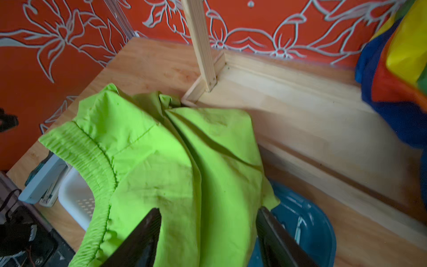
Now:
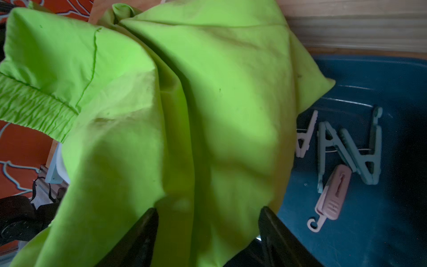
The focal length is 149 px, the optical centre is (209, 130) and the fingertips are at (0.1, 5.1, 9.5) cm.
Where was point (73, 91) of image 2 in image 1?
[114, 144]
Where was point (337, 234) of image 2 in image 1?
out of view
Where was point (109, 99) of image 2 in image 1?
[154, 172]
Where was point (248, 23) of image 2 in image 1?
[245, 159]
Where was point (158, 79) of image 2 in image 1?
[193, 175]
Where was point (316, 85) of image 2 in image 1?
[271, 203]
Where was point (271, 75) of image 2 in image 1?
[252, 198]
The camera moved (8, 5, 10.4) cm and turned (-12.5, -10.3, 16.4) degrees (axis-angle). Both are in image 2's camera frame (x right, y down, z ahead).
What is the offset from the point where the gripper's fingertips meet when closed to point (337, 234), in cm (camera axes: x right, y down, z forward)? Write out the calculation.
Same point in image 1: out of view, so can't triangulate
Depth ≈ 16.3 cm
Right of the camera ≈ 14.0 cm
Down from the camera ≈ 10.6 cm
From the fingertips = (right, down, depth) - fingertips = (14.0, 10.6, 16.3) - (0.1, 5.1, 9.5) = (13.9, 5.5, 6.8) cm
Between the fingers? no
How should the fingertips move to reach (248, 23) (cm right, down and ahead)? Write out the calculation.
Same point in image 1: (245, 159)
Lens distortion: small, but non-square pixels can throw off triangulation
Depth ≈ 13.1 cm
Right of the camera ≈ 3.5 cm
Down from the camera ≈ -8.7 cm
From the fingertips = (right, down, depth) - fingertips = (3.5, -8.7, 13.1) - (0.1, 5.1, 9.5) = (3.4, -13.8, 3.6) cm
Between the fingers? no
